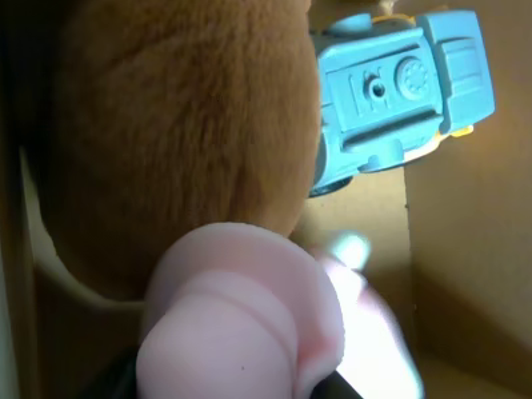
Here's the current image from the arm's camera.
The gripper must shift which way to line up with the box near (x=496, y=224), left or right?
right
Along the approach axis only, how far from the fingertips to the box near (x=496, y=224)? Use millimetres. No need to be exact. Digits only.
84
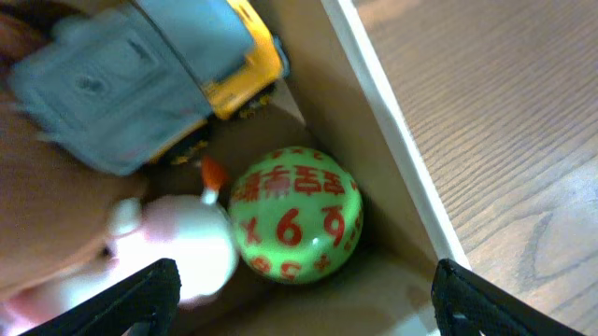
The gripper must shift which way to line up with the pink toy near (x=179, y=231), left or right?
left
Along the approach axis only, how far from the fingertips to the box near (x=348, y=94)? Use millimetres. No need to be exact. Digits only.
40
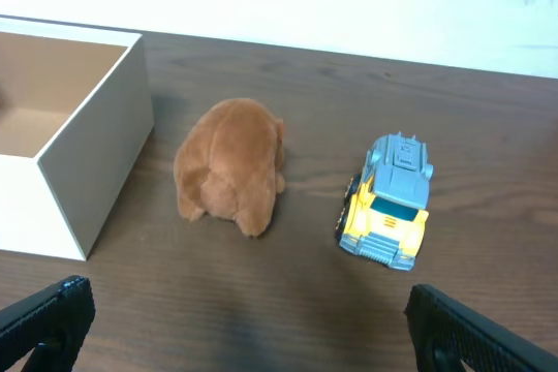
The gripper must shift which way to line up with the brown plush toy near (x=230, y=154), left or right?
left
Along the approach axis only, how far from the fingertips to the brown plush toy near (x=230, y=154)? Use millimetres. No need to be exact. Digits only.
158
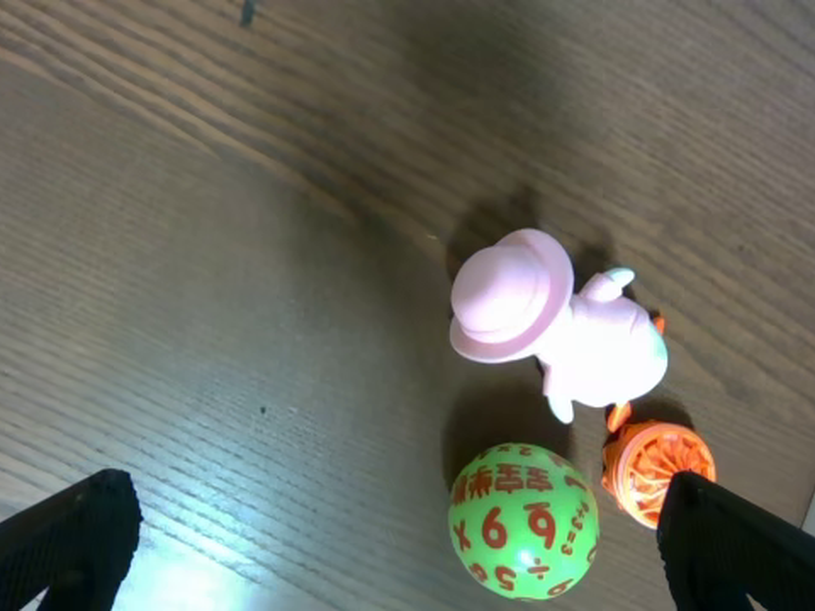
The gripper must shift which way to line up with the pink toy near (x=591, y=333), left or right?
right
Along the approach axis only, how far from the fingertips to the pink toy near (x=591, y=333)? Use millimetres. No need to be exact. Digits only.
149
